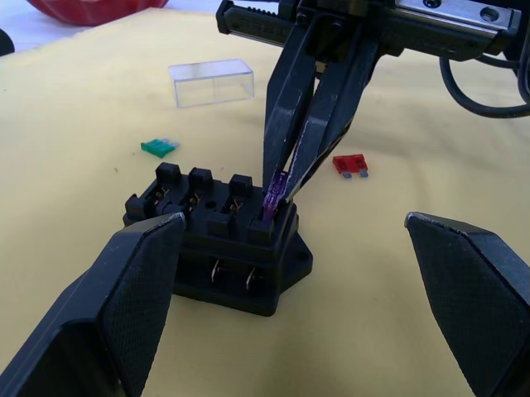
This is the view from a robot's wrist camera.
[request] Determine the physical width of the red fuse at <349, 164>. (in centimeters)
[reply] 2cm.
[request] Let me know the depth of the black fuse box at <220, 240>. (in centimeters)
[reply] 12cm.
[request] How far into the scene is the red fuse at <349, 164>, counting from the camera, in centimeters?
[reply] 21cm.
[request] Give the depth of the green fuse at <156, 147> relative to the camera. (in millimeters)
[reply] 224mm.
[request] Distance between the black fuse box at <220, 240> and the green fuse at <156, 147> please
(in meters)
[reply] 0.13m.
